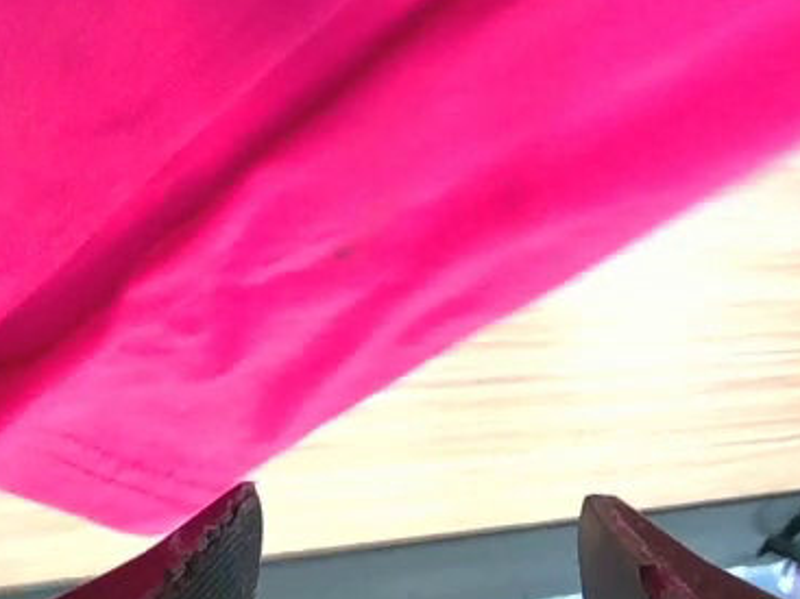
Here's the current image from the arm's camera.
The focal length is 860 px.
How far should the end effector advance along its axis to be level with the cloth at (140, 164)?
5 cm
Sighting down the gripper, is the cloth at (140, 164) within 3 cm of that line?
nope
